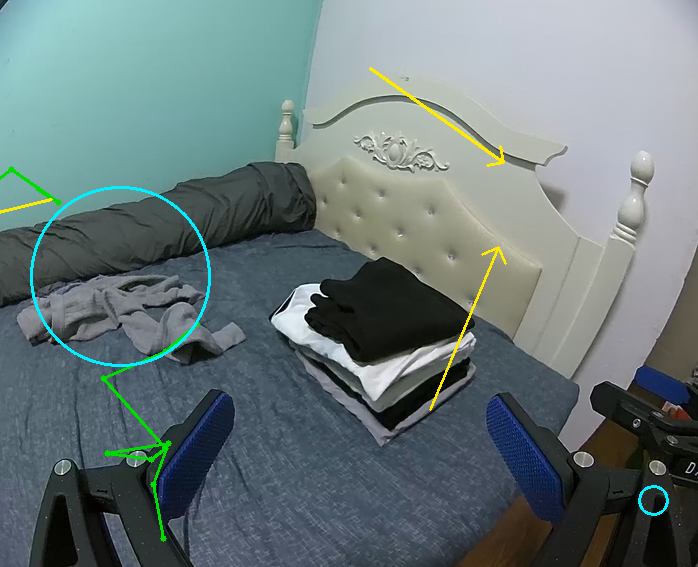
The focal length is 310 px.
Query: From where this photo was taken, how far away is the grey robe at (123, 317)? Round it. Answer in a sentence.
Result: The depth is 62 cm.
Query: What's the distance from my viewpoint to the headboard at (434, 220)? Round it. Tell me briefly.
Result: Depth: 84 cm.
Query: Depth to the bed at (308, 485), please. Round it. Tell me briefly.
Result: 39 cm, roughly.
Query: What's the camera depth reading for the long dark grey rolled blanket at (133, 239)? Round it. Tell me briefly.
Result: 87 cm from the camera.
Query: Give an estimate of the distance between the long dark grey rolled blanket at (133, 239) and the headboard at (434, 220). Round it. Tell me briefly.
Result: About 99 cm apart.
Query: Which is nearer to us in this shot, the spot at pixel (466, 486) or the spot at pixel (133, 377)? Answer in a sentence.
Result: The spot at pixel (466, 486) is nearer.
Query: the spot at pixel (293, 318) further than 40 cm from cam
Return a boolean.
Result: True
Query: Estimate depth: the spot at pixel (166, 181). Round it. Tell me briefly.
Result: Somewhere near 111 cm.
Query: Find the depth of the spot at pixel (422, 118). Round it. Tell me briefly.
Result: 78 cm, roughly.
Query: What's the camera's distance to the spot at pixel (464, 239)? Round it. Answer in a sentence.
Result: I'd estimate 78 cm.
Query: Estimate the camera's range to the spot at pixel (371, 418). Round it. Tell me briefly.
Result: Depth: 50 cm.
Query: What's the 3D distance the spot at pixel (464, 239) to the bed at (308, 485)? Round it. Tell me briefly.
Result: Just about 69 cm.
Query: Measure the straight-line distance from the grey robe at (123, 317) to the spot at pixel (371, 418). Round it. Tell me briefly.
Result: Roughly 64 cm in a straight line.
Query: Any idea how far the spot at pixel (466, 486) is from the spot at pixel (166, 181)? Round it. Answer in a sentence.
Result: The distance is about 142 cm.
